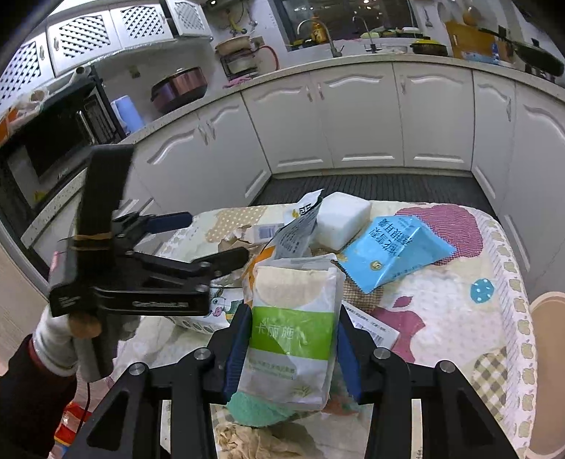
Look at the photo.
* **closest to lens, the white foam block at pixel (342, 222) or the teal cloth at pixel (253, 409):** the teal cloth
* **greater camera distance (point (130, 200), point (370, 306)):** point (130, 200)
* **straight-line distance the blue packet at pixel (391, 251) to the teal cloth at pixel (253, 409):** 18.6 cm
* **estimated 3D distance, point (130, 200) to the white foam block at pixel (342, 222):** 74.9 cm
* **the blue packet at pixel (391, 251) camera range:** 20.6 cm
